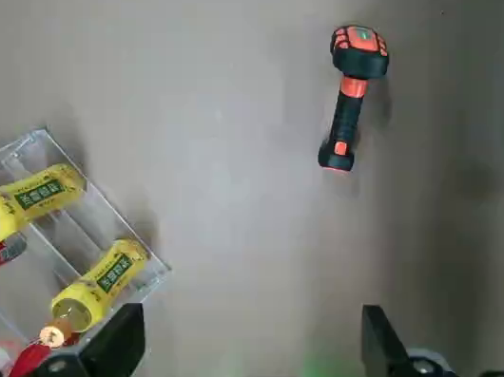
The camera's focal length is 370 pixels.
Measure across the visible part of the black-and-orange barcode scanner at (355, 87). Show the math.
True size ≈ 18.9 cm
Opposite edges: (347, 170), (362, 27)
Size in the image = sqrt((362 - 347)^2 + (170 - 27)^2) = 144 px
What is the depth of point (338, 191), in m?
0.59
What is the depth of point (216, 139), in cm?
57.3
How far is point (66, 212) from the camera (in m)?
0.62
